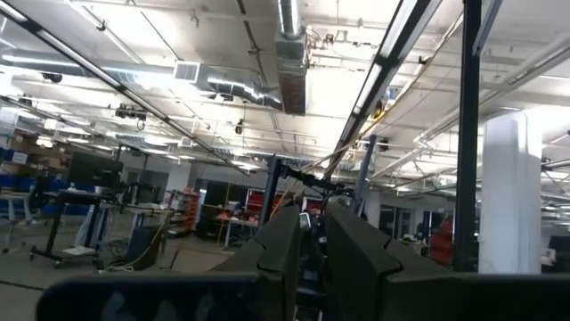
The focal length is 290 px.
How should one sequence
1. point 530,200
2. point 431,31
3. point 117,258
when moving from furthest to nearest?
1. point 117,258
2. point 530,200
3. point 431,31

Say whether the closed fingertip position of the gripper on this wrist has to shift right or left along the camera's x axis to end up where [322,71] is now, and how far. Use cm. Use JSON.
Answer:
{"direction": "right", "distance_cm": 36.4}

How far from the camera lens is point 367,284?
66 millimetres

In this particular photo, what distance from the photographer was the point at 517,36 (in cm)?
227.5

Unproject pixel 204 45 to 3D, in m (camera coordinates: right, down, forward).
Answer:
(-0.856, -1.204, 2.951)

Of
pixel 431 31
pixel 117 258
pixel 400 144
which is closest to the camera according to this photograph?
pixel 431 31

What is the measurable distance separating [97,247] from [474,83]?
13.430ft

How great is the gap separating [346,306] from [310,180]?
121.3 centimetres

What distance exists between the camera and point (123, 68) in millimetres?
3172

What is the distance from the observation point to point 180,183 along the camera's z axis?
481.8 cm

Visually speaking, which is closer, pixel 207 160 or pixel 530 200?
pixel 530 200

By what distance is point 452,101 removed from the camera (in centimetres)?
325.1

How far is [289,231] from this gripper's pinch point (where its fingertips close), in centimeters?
3.2

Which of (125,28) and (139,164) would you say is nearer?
(125,28)

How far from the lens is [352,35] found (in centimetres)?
248.7

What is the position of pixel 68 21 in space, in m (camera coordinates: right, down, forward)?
(-2.220, -1.428, 2.883)

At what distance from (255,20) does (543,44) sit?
2.38 m

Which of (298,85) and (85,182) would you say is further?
(85,182)

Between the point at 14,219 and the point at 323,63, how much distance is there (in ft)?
13.98

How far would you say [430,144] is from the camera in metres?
4.10

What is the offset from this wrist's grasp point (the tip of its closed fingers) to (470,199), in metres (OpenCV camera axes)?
(0.432, 0.068, 0.581)

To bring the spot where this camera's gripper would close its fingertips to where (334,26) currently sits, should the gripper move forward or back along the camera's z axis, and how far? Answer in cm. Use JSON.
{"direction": "forward", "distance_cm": 231.7}

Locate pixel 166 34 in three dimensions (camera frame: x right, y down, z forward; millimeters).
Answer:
(-1199, -1279, 2845)

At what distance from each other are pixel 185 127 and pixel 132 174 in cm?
114.5

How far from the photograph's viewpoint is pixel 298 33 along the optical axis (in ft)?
7.55

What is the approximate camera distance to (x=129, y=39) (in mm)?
3019

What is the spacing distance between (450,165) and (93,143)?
5.77 metres
